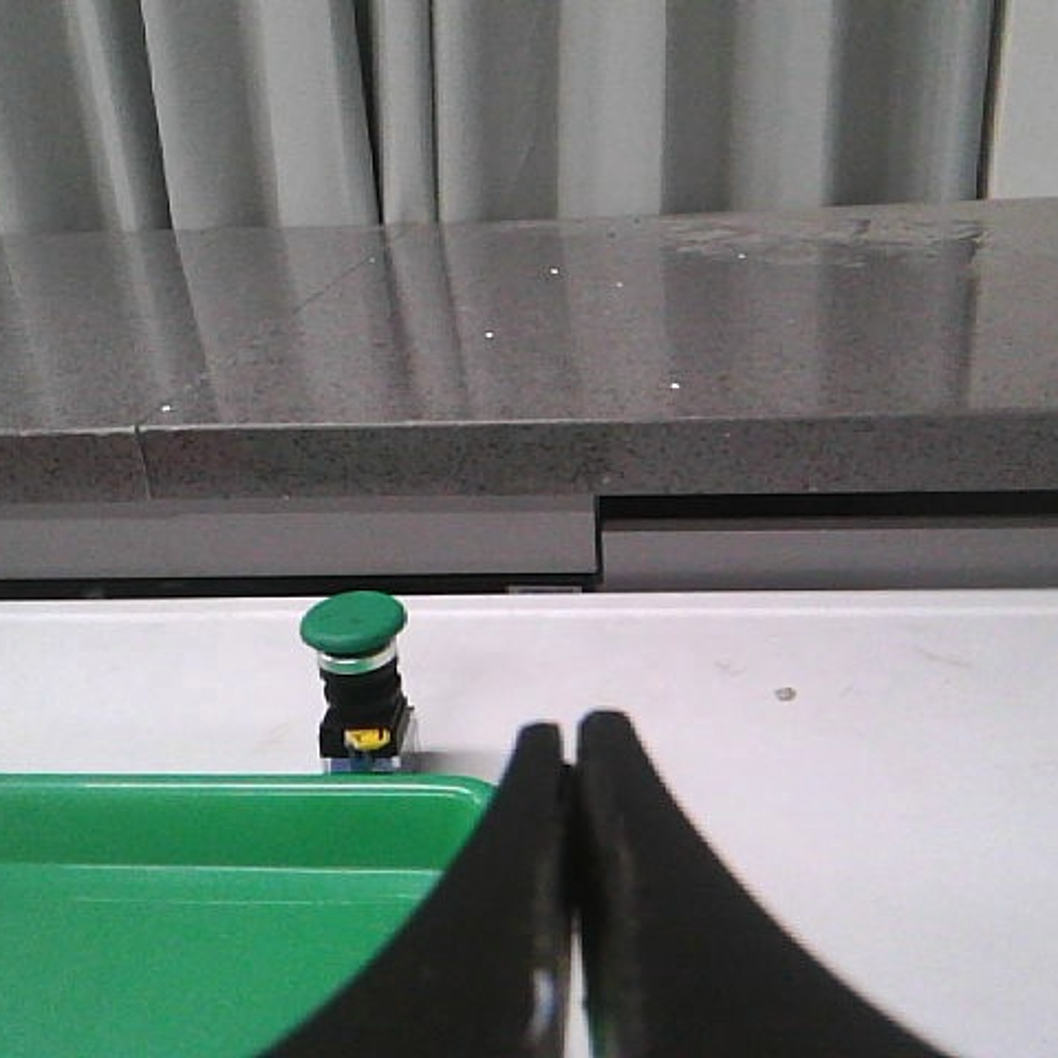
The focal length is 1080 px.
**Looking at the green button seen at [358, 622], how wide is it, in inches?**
Just about 1.4 in.

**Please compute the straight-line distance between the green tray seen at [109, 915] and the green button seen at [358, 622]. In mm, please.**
That's roughly 127 mm.

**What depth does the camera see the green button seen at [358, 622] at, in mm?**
Its depth is about 395 mm.

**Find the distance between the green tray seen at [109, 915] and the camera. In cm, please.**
Depth: 37.1 cm.

